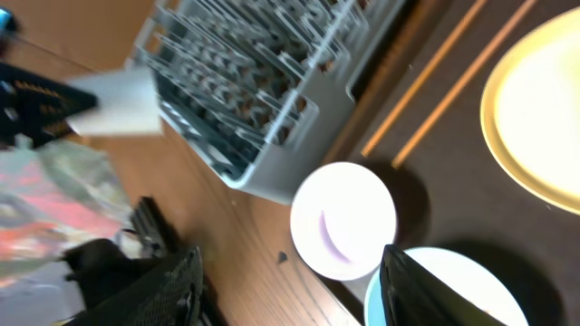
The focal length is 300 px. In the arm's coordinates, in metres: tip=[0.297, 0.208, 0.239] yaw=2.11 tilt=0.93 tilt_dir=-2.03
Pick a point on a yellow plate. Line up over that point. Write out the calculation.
Yellow plate: pixel (530, 100)
Where the gripper would land: (435, 260)
Gap right in the image ≈ 0.101 m
Gap up in the image ≈ 0.140 m
Image right, in the arm's axes = (cos(yaw), sin(yaw)) = (cos(2.11), sin(2.11)) = (-0.513, 0.858)
Image up, in the arm's axes = (-sin(yaw), cos(yaw)) = (-0.858, -0.513)
Move = gap right · image right + gap up · image up = 0.101 · (-0.513, 0.858) + 0.140 · (-0.858, -0.513) = (-0.172, 0.015) m
Goal = tip + move = (0.297, 0.208) + (-0.172, 0.015) = (0.125, 0.223) m
Distance to move = √((-0.172)² + 0.015²) = 0.173 m
Lined up already (within 0.02 m)? 0.173 ≥ 0.02, so no
